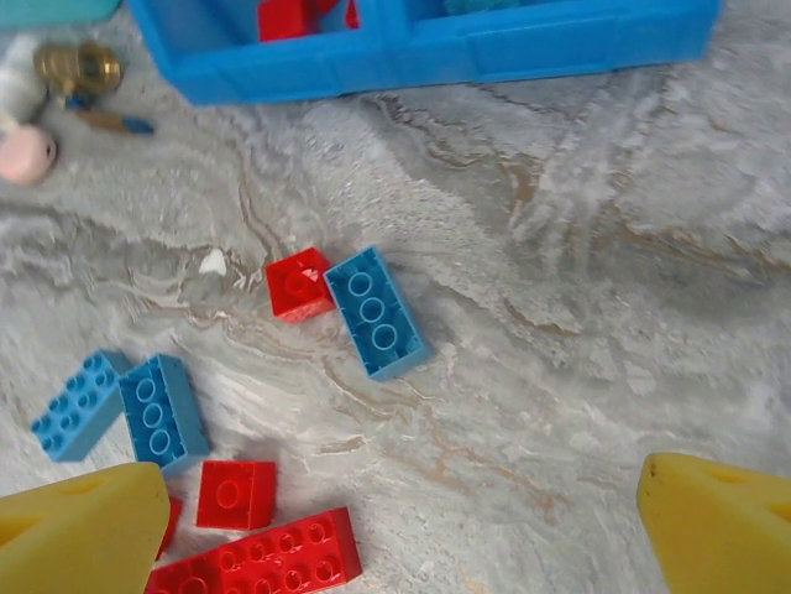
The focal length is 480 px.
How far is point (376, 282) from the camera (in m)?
0.255
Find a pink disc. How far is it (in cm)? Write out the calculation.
Position in the image: (27, 155)
Opposite edges: (29, 124), (29, 186)
Size in the image = 186 - 124 = 62 px
Real size ≈ 5.0 cm
Depth = focal length · real size / size in the image = 480 · 5.0 / 62 = 38.7 cm
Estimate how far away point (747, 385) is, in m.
0.207
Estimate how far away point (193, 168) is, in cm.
34.6
